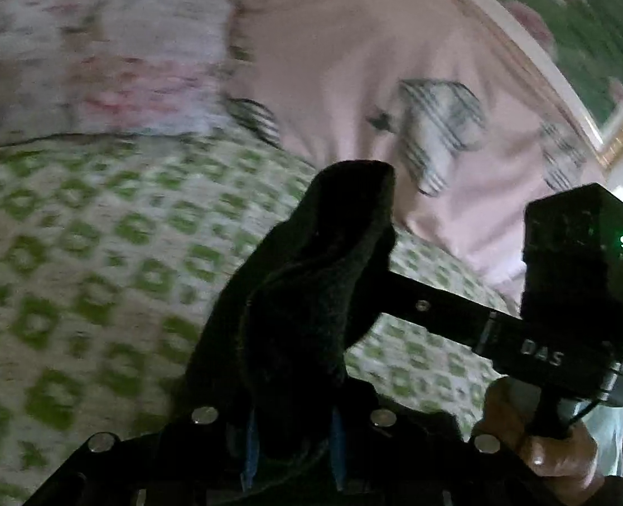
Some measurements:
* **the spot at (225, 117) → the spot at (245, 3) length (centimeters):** 18.8
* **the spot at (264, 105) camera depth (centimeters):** 50.3
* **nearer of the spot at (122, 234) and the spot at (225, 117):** spot at (122, 234)
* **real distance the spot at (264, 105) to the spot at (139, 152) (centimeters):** 21.8
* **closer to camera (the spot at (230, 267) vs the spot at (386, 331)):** spot at (230, 267)
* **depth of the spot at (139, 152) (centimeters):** 37.3
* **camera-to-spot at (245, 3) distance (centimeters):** 40.6
